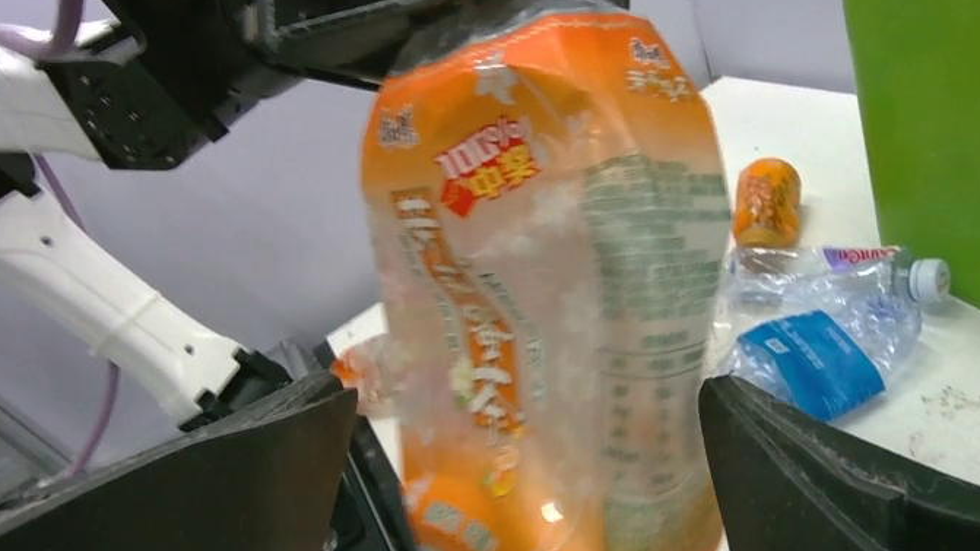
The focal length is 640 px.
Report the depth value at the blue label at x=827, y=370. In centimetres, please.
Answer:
Depth: 44.8 cm.
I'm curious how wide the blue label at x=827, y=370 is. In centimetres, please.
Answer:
Just about 8.3 cm.
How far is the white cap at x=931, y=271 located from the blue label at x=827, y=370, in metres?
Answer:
0.113 m
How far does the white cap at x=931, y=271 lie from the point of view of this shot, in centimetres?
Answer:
Somewhere near 46.6 cm.
